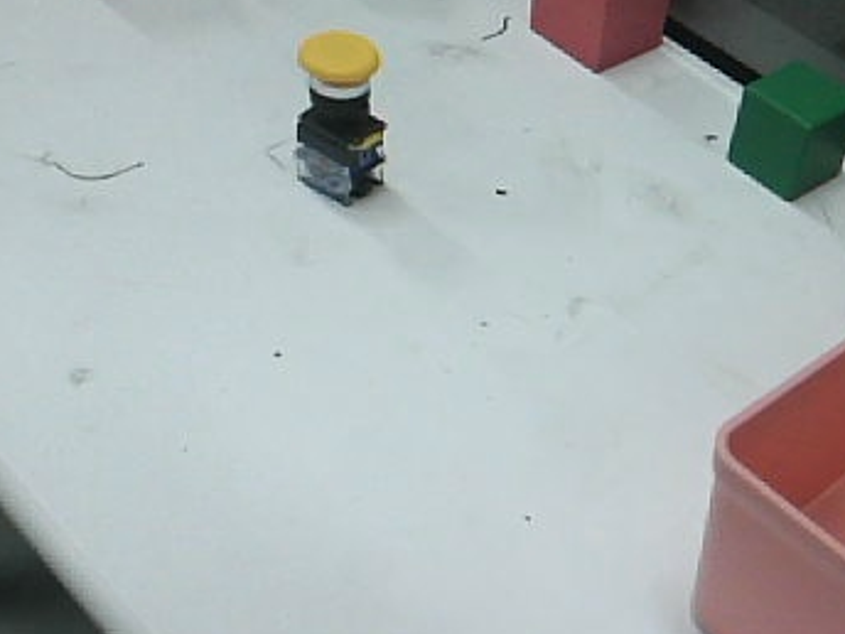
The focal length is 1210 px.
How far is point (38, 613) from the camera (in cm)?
125.3
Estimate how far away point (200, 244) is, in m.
0.579
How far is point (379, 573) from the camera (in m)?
0.471
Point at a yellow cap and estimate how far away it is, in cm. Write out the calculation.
Pixel: (340, 57)
Opposite edges: (301, 53), (379, 64)
Apparent span = sqrt((379 - 301)**2 + (64 - 53)**2) = 79 px
Physical span ~ 3.6 cm
Depth = focal length * physical span / apparent span = 1210 * 3.6 / 79 = 55.1 cm
